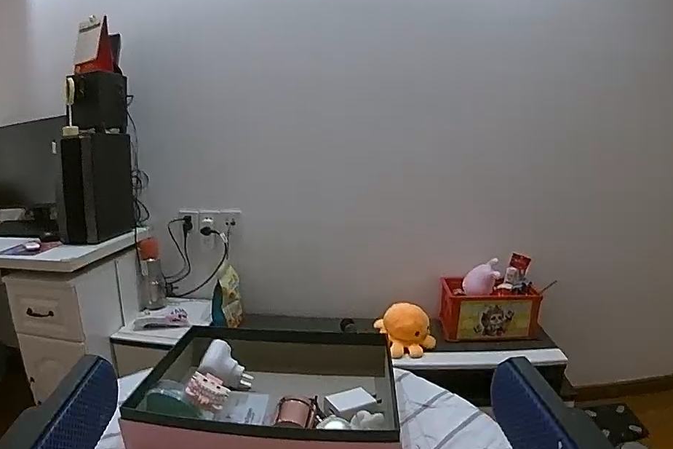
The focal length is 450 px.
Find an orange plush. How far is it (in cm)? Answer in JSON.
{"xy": [405, 324], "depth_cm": 129.9}
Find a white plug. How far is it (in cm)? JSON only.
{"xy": [222, 359], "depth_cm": 54.1}
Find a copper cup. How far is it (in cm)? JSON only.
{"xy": [291, 410], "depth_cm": 43.4}
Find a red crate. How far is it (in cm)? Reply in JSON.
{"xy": [488, 311], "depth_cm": 133.8}
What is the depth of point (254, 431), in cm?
38.4
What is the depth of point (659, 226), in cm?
139.2
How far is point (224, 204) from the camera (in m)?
1.622
